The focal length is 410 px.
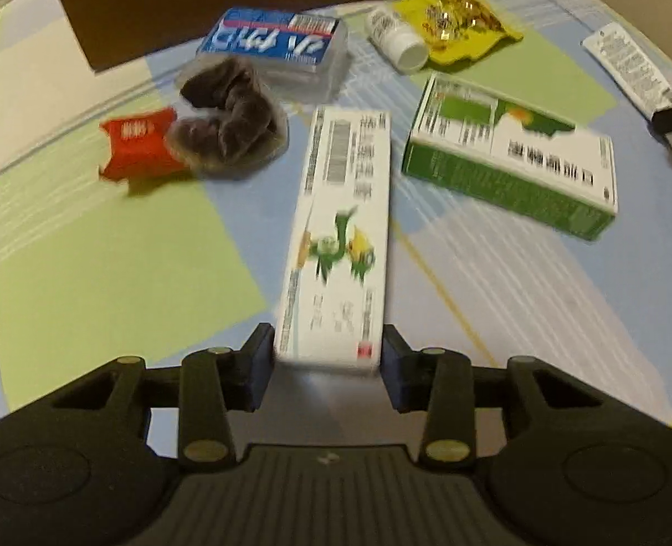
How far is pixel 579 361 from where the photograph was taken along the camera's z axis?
0.173m

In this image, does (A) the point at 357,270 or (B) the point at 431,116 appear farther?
(B) the point at 431,116

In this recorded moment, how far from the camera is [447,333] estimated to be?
17.8cm

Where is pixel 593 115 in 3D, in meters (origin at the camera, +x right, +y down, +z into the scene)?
(0.186, -0.108, 0.238)

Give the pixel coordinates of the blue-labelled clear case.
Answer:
[278, 44]

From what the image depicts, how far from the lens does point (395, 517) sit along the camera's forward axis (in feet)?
0.164

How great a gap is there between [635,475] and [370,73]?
0.833 ft

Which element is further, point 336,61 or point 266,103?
point 336,61

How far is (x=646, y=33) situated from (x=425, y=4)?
2.489ft

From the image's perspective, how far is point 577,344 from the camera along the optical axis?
0.577ft

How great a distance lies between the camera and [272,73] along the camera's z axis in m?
0.213

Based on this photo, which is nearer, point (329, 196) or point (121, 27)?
point (329, 196)

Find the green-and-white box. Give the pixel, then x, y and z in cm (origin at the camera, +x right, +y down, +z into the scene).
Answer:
[511,157], at (8.4, -5.3, 17.9)

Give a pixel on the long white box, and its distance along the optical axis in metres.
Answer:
(339, 235), 0.161 metres

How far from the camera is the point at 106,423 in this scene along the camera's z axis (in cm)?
6.3

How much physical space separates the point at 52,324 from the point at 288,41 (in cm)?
20.1

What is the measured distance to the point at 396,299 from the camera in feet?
0.604

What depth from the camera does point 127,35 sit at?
0.731 ft

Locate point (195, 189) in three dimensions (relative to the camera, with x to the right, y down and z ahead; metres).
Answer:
(-0.073, -0.043, 0.204)

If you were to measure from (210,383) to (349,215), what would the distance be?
0.098 m
